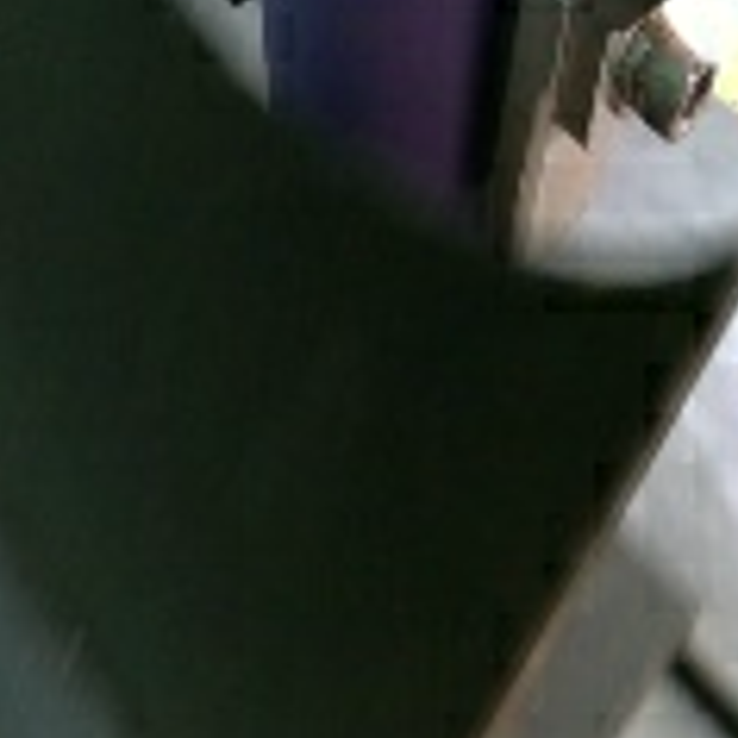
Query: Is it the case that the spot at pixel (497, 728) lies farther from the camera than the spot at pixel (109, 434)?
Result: no
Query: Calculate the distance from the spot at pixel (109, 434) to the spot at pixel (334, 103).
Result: about 4.3 cm
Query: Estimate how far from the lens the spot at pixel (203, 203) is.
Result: about 12.1 cm
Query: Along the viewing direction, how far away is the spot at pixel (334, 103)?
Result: about 12.5 cm
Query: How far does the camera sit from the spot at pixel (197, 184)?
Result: about 12.2 cm
